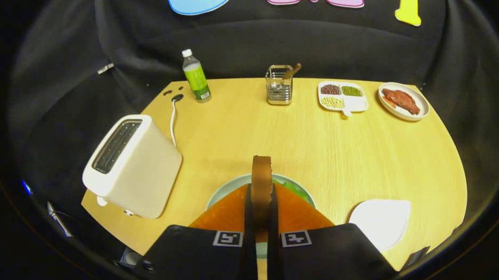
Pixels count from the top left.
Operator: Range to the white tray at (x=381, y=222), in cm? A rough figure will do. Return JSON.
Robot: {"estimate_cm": 21}
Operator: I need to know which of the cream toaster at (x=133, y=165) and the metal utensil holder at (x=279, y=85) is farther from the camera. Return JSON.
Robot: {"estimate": "metal utensil holder"}
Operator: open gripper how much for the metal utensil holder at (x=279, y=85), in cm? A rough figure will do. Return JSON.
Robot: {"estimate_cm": 8}
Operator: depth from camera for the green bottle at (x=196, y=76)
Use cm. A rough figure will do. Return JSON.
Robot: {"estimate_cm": 54}
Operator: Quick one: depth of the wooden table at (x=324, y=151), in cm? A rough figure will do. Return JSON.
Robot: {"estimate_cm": 38}
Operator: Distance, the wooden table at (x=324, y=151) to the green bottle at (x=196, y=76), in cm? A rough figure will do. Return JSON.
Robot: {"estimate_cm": 47}
